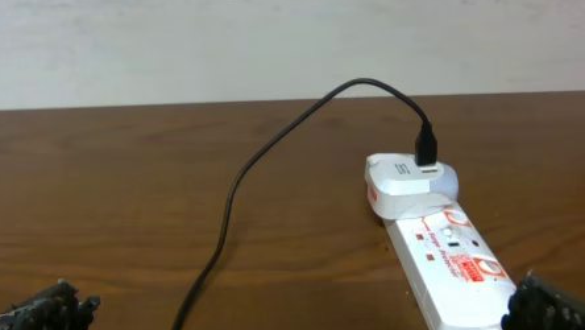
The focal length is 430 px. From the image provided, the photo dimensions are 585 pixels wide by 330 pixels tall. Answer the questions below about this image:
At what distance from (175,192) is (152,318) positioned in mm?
155

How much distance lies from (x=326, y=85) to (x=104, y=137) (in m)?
0.308

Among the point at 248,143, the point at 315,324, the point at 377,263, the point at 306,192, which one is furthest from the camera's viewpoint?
the point at 248,143

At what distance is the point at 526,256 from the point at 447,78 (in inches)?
13.66

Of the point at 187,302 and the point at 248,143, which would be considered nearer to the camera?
the point at 187,302

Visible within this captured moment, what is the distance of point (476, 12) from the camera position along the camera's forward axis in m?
0.582

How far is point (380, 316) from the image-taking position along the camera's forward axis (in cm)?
29.5

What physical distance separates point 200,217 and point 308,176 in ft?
0.398

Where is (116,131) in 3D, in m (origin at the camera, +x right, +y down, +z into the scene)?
(-0.225, -0.043, 0.544)

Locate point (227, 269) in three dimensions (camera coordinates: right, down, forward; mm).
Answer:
(-51, 82, 334)

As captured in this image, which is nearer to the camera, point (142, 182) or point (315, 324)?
point (315, 324)

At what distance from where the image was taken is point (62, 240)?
0.367m

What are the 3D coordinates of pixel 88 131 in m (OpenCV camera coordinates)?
(-0.262, -0.043, 0.545)

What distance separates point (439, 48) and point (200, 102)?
0.347 meters

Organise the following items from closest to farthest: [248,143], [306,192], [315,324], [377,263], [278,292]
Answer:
[315,324]
[278,292]
[377,263]
[306,192]
[248,143]

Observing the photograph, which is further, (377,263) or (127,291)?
(377,263)

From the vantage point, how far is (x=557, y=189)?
1.407 ft

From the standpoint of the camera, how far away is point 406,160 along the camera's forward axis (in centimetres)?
35.6

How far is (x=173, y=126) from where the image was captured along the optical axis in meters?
0.553

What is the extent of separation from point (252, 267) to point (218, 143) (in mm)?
213

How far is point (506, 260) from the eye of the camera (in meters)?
0.344

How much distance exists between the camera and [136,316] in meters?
0.298

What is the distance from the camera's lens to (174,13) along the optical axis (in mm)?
552
